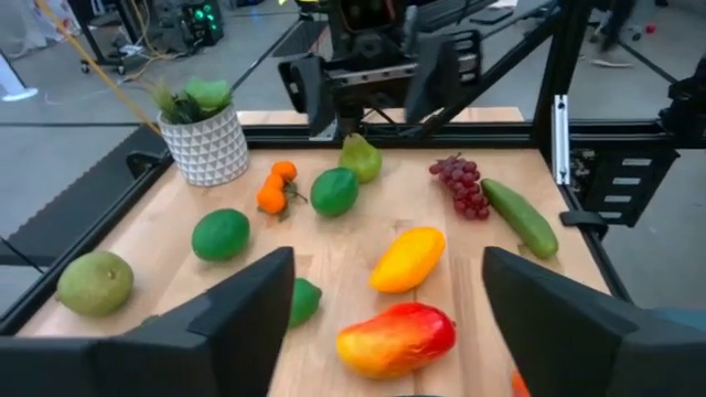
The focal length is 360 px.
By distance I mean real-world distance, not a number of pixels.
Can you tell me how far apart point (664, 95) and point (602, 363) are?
11.617ft

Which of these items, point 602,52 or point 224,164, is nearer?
point 224,164

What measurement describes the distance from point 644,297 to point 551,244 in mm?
1245

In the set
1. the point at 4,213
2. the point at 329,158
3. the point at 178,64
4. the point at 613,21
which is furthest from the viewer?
the point at 178,64

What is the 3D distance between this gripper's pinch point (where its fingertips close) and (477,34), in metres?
0.25

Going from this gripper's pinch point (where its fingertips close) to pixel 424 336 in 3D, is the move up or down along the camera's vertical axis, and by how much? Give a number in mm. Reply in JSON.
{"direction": "down", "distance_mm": 111}

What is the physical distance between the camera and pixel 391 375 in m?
0.34

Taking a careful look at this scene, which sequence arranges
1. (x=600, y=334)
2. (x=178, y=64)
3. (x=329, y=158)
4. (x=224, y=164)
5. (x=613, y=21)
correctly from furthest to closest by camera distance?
(x=178, y=64), (x=613, y=21), (x=329, y=158), (x=224, y=164), (x=600, y=334)

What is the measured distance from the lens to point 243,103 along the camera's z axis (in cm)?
307.8

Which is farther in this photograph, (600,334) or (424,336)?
(424,336)

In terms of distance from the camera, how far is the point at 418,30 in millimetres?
354

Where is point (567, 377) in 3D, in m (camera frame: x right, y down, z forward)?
(0.042, 0.035, 0.070)

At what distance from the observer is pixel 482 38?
0.935ft

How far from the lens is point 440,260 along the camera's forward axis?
0.48 meters

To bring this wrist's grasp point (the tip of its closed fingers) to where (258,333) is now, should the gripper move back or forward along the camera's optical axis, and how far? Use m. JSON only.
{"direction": "back", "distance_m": 0.033}

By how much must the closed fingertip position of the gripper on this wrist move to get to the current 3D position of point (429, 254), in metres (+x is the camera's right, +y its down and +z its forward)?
(0.079, 0.044, 0.324)

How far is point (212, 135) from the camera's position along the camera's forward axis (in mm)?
598

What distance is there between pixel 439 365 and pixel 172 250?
407 mm

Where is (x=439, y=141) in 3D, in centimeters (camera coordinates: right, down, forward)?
(16.0, -11.5, 68.3)

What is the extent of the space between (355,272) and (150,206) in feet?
1.30

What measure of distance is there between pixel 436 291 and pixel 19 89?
479.5 cm

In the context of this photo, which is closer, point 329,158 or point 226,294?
point 226,294

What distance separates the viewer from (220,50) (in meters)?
4.35

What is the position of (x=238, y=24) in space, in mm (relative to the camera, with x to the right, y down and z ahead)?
(-1701, -2579, 5162)

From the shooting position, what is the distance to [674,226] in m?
1.58

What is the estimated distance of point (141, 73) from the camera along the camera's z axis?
3825mm

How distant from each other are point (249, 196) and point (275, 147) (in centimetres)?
15.3
